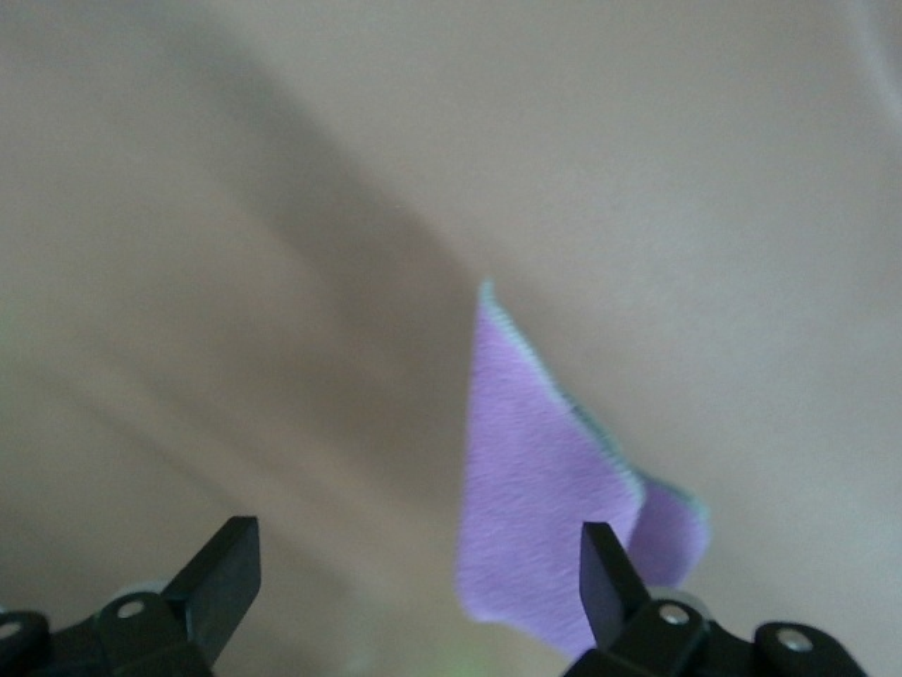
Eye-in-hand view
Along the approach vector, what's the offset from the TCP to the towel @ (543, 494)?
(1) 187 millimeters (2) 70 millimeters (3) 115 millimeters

2

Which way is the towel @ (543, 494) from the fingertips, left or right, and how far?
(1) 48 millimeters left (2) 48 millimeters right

2

